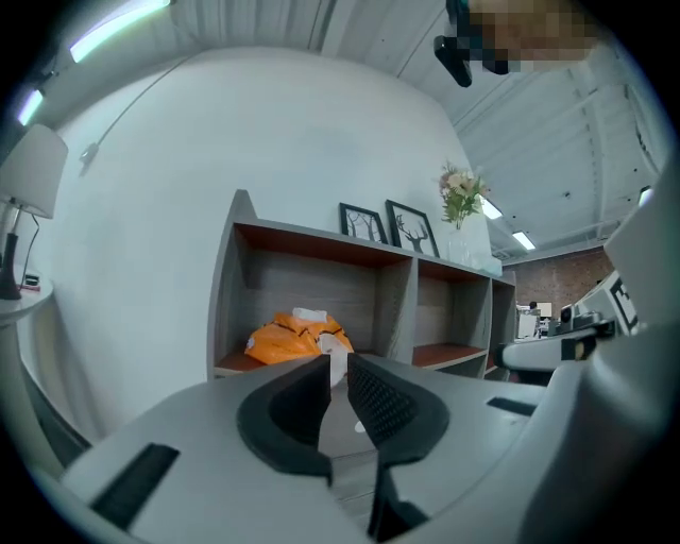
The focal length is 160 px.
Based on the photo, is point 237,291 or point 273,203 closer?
point 237,291

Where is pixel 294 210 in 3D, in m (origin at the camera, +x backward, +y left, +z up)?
(-0.362, 0.110, 0.147)

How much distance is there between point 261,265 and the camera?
321mm

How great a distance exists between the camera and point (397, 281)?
0.31 meters

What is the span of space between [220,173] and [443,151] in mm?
1002

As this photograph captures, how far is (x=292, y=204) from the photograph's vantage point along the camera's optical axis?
0.36 metres

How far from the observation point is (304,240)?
0.25 m

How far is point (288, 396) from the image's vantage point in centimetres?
6.2

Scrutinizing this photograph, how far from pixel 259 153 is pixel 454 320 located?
30.86 inches

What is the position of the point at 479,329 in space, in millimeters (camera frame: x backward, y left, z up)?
(-369, -408, -169)

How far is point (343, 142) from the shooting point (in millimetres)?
448

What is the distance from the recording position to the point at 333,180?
40.7cm

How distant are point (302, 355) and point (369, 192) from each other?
0.44 metres

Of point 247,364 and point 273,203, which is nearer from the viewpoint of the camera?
point 247,364

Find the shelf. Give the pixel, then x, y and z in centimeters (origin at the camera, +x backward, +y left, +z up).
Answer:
(230, 287), at (-21.9, 17.1, -2.3)

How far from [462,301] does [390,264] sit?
1.052 feet

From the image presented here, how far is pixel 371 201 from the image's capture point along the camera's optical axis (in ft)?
1.41
